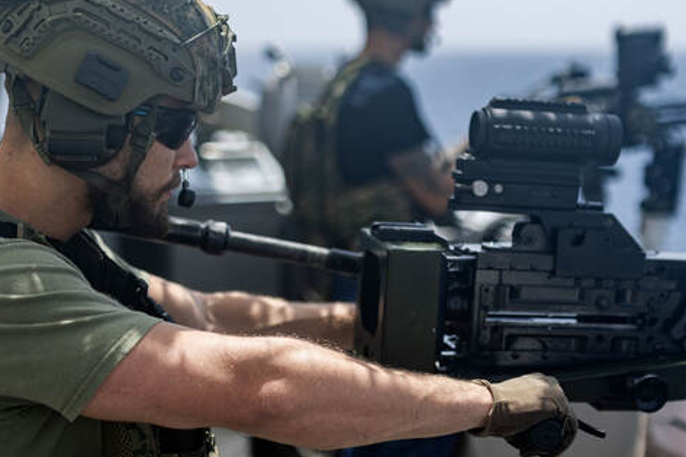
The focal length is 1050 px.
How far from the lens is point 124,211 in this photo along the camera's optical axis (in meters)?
1.91

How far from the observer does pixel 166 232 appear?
2089mm

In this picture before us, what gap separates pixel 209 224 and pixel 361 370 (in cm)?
67

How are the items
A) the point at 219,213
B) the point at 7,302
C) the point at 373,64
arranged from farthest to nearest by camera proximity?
the point at 219,213 → the point at 373,64 → the point at 7,302

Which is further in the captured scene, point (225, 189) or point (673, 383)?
point (225, 189)

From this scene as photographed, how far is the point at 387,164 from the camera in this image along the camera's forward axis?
418 centimetres

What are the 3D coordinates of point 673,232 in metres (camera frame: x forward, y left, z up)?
(16.13, -5.01, -0.06)

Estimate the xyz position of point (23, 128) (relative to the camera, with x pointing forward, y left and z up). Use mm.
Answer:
(1818, 559, 175)

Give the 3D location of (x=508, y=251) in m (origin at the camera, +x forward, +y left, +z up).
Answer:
(2.11, -0.33, -0.05)

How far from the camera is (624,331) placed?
218 cm

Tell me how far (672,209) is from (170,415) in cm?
361

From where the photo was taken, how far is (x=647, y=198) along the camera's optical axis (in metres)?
4.76

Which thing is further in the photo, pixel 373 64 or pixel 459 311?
pixel 373 64

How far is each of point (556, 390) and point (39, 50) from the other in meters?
1.07

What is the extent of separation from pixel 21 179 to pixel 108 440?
477mm

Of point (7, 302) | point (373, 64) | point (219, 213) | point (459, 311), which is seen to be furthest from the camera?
point (219, 213)

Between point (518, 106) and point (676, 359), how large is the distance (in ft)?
2.04

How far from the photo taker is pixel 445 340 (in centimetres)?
214

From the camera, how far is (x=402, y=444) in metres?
3.85

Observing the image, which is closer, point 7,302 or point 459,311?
point 7,302

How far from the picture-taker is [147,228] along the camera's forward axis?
197 cm

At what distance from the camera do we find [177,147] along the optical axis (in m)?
1.92

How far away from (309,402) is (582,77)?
11.5 feet
